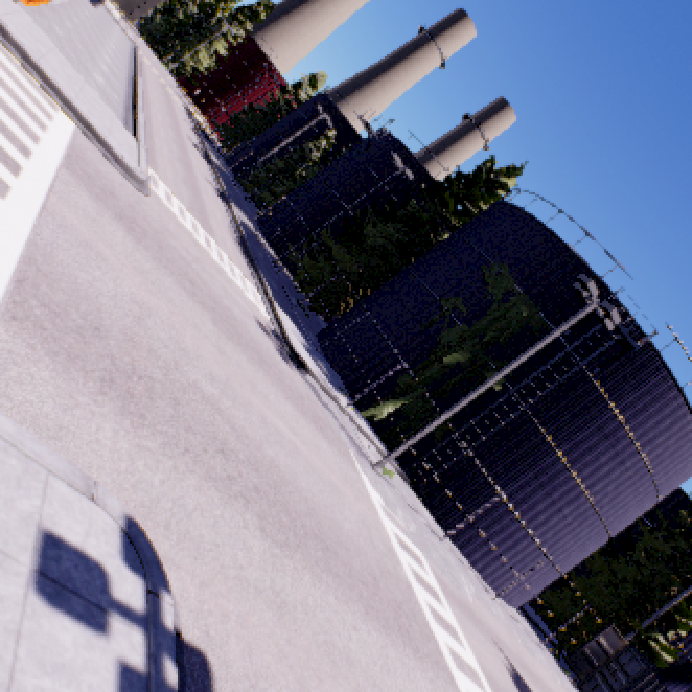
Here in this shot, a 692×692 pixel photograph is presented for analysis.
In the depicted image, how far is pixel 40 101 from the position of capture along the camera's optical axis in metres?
17.6

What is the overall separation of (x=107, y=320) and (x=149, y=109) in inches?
1255

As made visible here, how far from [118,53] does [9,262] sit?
144 feet

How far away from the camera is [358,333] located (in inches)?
1302

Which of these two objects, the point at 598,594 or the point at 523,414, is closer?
the point at 523,414

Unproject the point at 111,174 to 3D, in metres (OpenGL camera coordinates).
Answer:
(-6.14, 4.62, -19.15)

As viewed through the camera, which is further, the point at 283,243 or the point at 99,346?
the point at 283,243

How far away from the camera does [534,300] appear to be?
2916 centimetres

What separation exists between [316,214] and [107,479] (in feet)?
141

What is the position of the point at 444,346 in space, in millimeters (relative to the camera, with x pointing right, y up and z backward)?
(4602, -23, -29868)

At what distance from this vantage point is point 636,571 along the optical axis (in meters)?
37.2

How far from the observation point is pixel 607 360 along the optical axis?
2796 cm

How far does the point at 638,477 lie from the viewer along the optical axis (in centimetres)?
2956

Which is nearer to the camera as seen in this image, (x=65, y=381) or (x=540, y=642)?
(x=65, y=381)

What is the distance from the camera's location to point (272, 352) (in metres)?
22.4

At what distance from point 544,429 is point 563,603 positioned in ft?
44.5

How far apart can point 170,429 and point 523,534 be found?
22.7 m

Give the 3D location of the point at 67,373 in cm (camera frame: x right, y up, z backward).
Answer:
(-338, -35, -892)

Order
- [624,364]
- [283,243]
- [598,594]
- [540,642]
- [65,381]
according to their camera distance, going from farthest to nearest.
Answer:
1. [283,243]
2. [598,594]
3. [540,642]
4. [624,364]
5. [65,381]

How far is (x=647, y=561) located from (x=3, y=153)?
3698cm

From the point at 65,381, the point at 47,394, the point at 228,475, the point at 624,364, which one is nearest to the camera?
the point at 47,394

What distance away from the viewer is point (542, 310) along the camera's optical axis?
28.9m

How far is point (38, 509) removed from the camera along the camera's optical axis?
19.9ft
